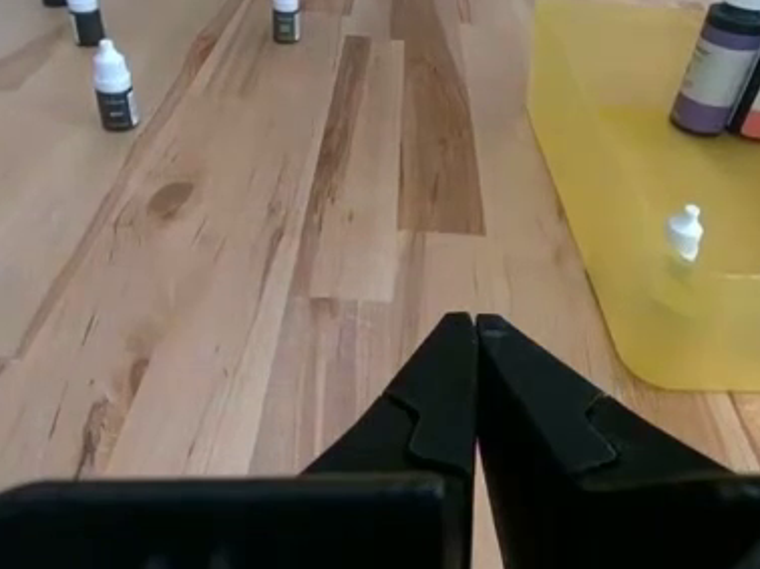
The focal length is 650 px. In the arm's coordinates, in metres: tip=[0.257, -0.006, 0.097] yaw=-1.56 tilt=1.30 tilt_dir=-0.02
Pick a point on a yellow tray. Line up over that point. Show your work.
Yellow tray: pixel (716, 326)
Going straight down, the gripper lands: below the image
Offset right in the image ≈ 0.107 m
Offset up in the image ≈ 0.086 m
Image right, in the arm's axes = (cos(yaw), sin(yaw)) = (cos(-1.56), sin(-1.56)) = (0.011, -1.000)
Image up, in the arm's axes = (-sin(yaw), cos(yaw)) = (1.000, 0.011)
Move = offset right × image right + offset up × image up = 0.107 × (0.011, -1.000) + 0.086 × (1.000, 0.011) = (0.087, -0.106) m
Target = tip + move = (0.257, -0.006) + (0.087, -0.106) = (0.344, -0.112) m
Distance to move = √(0.087² + (-0.106)²) = 0.137 m
Lined up before the move (within 0.02 m)? 0.137 ≥ 0.02, so no
